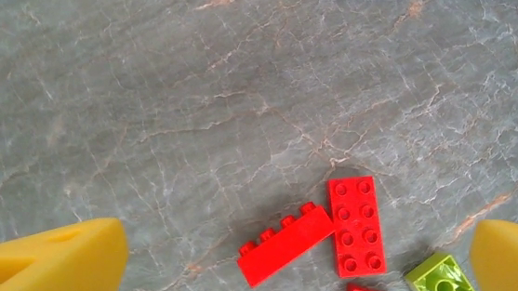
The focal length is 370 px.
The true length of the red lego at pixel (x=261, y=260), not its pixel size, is 2.5 inches.
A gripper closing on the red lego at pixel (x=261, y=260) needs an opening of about 0.8 inches.
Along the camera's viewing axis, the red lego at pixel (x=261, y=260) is 8.9 inches out.
